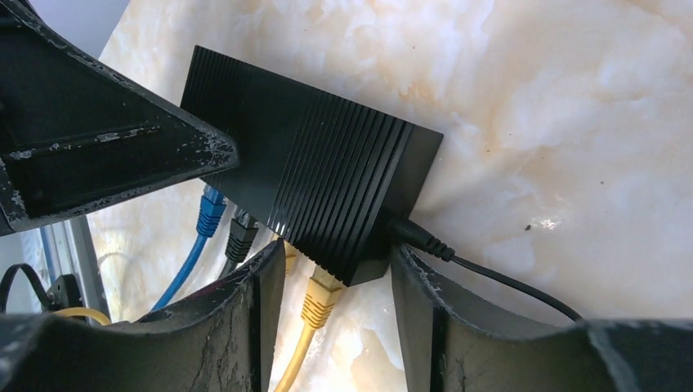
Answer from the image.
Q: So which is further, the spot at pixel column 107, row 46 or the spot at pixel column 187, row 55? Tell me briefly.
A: The more distant is the spot at pixel column 107, row 46.
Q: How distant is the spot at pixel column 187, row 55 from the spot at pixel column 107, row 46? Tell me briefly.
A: 129 millimetres
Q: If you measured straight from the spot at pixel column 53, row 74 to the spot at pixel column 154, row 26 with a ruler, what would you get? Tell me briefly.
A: ~176 millimetres
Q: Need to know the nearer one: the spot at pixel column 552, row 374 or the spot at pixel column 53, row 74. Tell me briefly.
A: The spot at pixel column 552, row 374 is closer to the camera.
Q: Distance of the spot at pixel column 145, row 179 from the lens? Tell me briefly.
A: It's roughly 140 millimetres from the lens.
